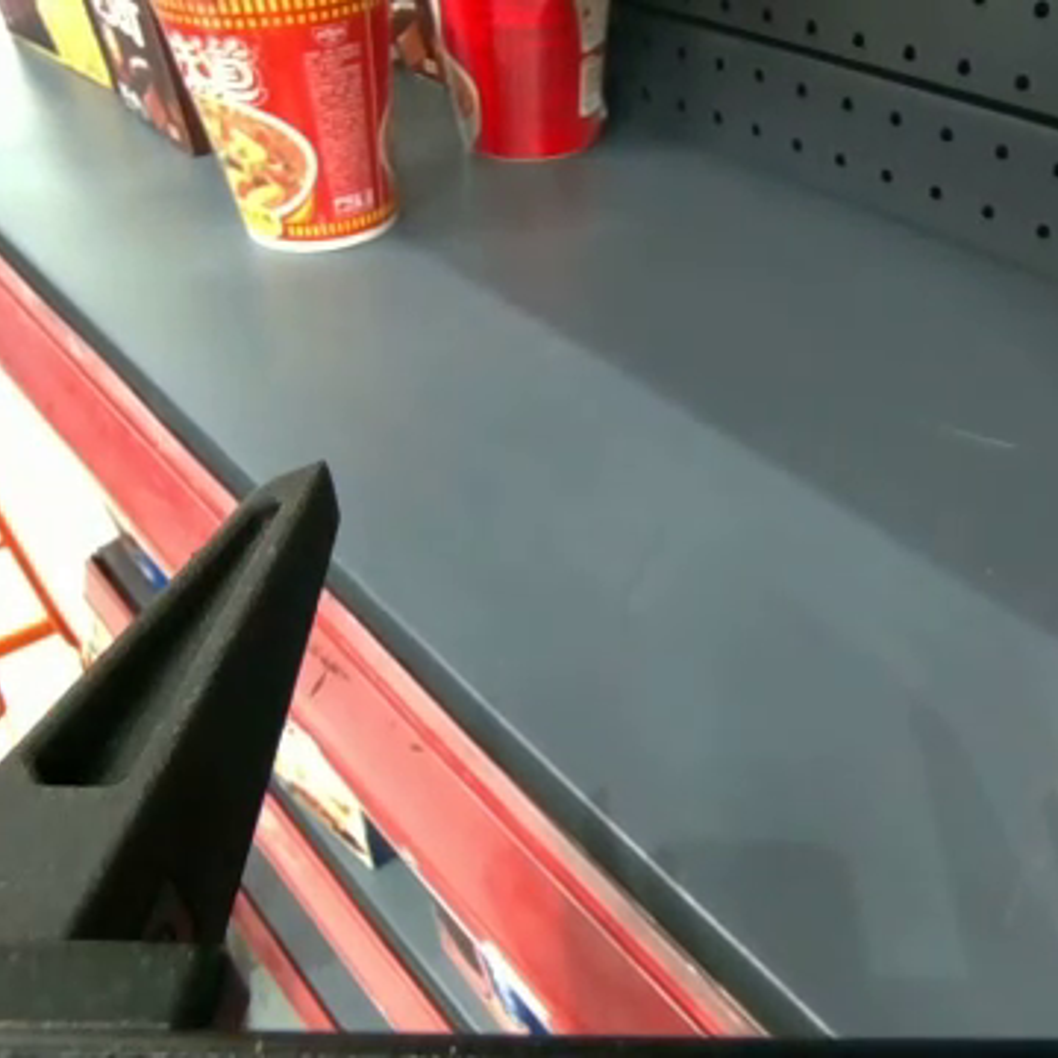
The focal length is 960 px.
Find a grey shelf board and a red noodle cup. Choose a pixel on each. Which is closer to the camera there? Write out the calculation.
Grey shelf board: at (715, 427), depth: about 33.6 cm
Red noodle cup: at (524, 45), depth: about 45.7 cm
Depths: 33.6 < 45.7
Closer: grey shelf board
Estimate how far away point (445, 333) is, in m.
0.376
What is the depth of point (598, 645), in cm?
26.5
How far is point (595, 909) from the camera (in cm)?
22.2
